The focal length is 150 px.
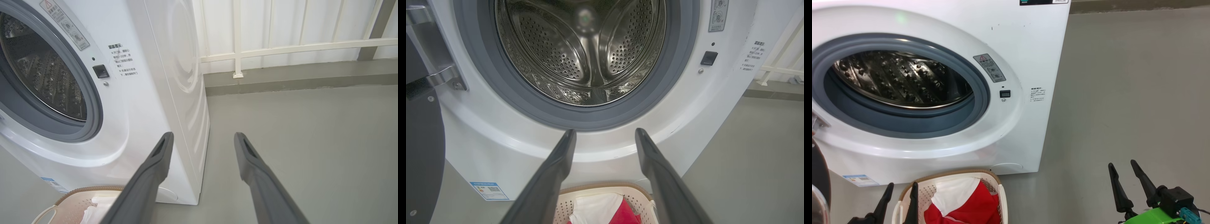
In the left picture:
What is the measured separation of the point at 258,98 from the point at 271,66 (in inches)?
16.41

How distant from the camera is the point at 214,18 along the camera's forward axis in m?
1.03

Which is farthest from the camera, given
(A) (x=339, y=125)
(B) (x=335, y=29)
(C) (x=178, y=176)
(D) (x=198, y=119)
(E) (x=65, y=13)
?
(B) (x=335, y=29)

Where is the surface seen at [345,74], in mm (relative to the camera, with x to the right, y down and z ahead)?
(986, -338, 978)

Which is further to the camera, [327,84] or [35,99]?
[327,84]

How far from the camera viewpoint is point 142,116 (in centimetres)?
29.7

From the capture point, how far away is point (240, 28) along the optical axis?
3.238ft

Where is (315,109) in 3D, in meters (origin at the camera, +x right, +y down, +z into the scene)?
(0.671, -0.091, 0.862)

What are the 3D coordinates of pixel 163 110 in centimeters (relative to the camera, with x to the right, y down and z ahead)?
(-6.7, -2.7, 28.5)

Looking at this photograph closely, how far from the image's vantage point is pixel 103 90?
296mm

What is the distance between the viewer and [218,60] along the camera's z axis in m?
1.15

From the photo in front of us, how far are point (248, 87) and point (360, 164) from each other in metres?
0.74

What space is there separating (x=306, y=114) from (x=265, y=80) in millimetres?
378

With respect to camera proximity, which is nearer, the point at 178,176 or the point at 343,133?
the point at 178,176

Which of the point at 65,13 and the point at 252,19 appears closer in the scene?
the point at 65,13

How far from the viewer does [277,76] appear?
1.12m

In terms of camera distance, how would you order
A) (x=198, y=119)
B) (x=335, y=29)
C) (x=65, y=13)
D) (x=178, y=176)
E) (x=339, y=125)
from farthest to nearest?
(x=335, y=29)
(x=339, y=125)
(x=198, y=119)
(x=178, y=176)
(x=65, y=13)

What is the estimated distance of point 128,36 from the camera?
211 mm

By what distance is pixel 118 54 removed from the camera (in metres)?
0.23

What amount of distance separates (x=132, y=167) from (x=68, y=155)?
0.730 feet

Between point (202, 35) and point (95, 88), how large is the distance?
1004 millimetres

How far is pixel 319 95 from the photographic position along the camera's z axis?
0.96 metres

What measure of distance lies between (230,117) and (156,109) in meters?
0.70
